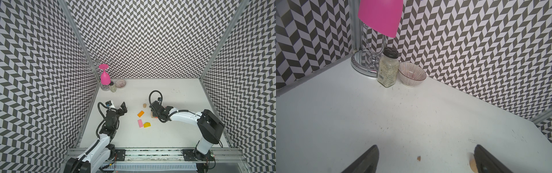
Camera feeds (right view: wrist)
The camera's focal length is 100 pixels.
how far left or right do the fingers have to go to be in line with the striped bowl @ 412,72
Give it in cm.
It comes to 4 cm to the left.

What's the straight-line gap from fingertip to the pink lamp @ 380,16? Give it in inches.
Roughly 9 in.

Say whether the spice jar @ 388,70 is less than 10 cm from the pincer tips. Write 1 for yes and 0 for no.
0

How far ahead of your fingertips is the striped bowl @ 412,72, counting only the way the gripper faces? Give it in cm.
Around 36 cm to go.

